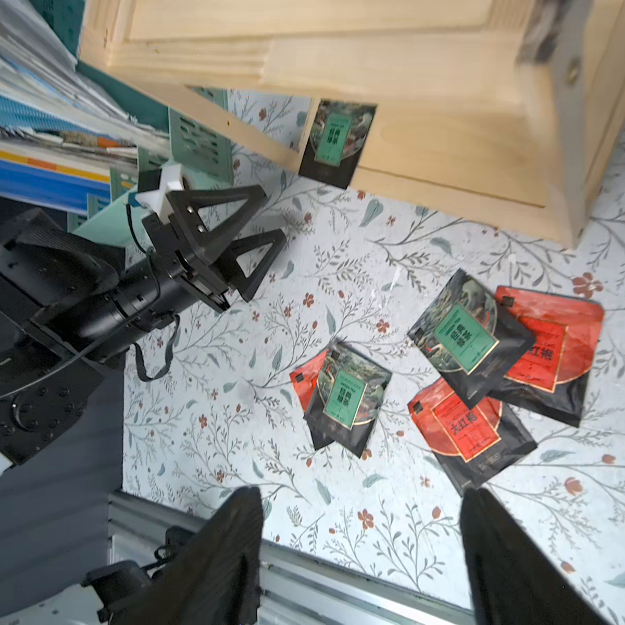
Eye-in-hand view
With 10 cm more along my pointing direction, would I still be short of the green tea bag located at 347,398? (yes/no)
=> Yes
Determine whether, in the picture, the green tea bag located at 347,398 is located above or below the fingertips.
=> Above
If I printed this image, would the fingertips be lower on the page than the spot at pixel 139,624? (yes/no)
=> No
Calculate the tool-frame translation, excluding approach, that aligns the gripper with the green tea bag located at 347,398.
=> Left 2.2 cm / down 16.1 cm
